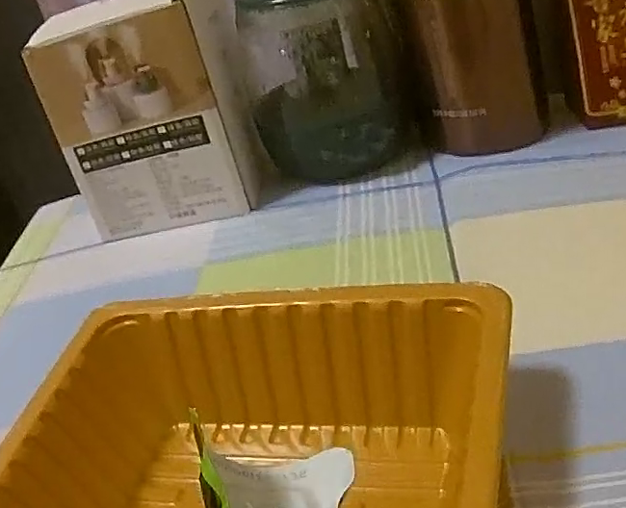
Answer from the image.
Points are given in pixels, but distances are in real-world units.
distance the point at (0, 154) and the point at (85, 450)
The segment joining the point at (0, 154) and the point at (85, 450) has a length of 55.3 cm.
The point at (571, 130) and the point at (0, 154): how much farther off is the second one?
The point at (0, 154) is farther from the camera than the point at (571, 130) by 20.2 cm.
For the point at (88, 124) and the point at (85, 450), how much farther from the camera is the first?
Compared with the point at (85, 450), the point at (88, 124) is farther from the lens by 21.7 cm.
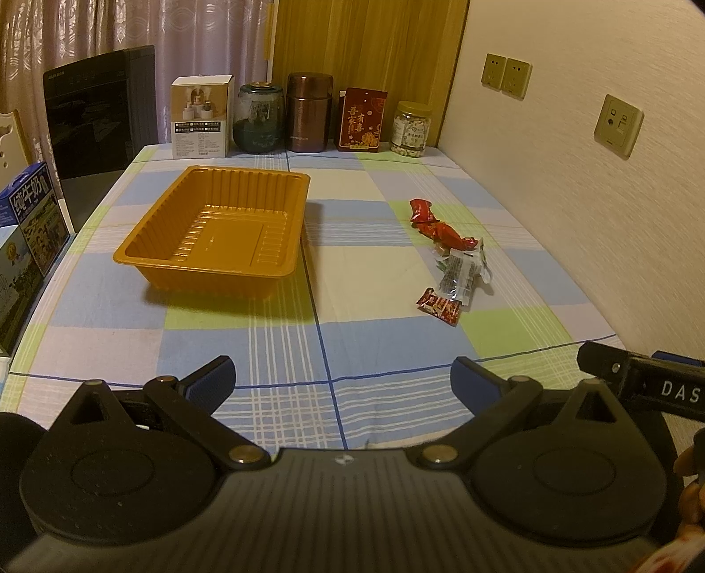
distance the point at (168, 324) and the point at (590, 243)
The segment joining the point at (168, 324) and the point at (590, 243) has a length of 65.0 cm.
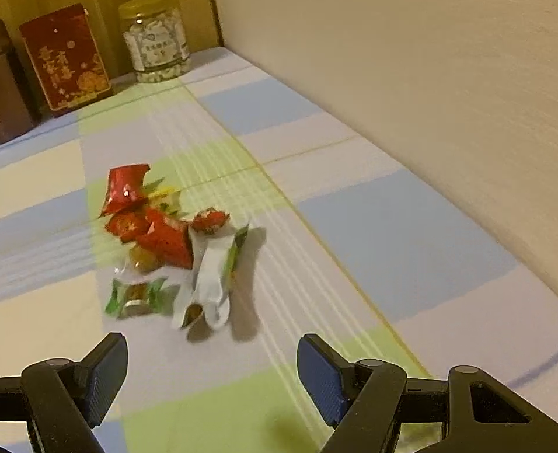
distance the point at (394, 9) and the point at (135, 331)
The segment joining the point at (394, 9) and the point at (135, 331) has a length of 32.7 cm.
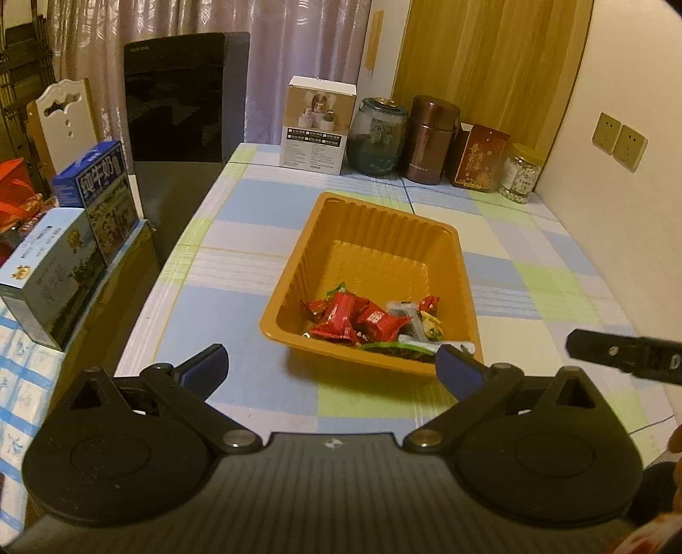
distance the point at (76, 310) and the point at (446, 278)
The segment joining the point at (76, 310) and the point at (446, 278) has a length of 77.4 cm.
